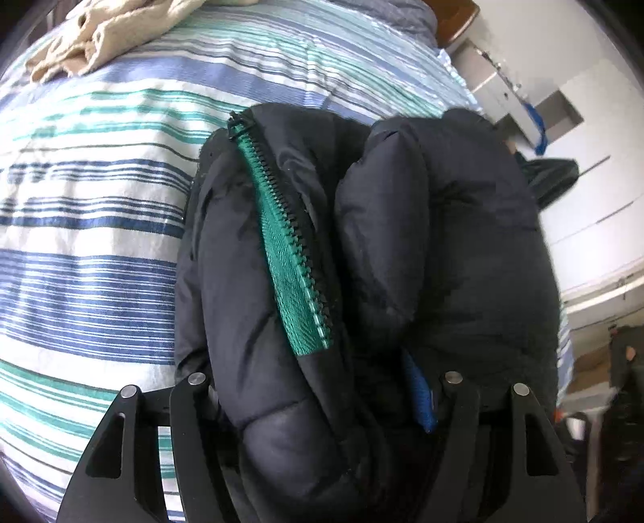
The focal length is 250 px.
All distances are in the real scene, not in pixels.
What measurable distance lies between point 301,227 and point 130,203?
0.12m

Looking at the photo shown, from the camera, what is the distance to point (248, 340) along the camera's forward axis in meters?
0.07

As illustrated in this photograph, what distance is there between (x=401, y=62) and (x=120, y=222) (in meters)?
0.76

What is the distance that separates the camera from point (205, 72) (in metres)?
0.17

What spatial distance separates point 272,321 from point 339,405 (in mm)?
31

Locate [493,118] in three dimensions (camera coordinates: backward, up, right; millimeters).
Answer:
(-1322, 1162, 1341)

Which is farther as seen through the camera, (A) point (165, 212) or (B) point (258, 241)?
(A) point (165, 212)

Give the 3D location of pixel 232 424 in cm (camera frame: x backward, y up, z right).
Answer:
(-6.3, -4.9, -2.8)

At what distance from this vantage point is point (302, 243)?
0.242 ft

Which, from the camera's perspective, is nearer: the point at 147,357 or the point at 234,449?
the point at 234,449

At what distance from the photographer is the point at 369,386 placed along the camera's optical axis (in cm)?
8.5

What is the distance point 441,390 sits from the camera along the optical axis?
66mm

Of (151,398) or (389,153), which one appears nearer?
(151,398)

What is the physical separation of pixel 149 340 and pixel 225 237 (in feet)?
0.25

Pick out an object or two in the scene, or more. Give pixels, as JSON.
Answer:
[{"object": "striped bed", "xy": [93, 225]}]

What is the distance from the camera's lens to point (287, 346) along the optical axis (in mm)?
66

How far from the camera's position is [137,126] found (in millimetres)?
122

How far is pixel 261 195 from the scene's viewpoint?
0.08m
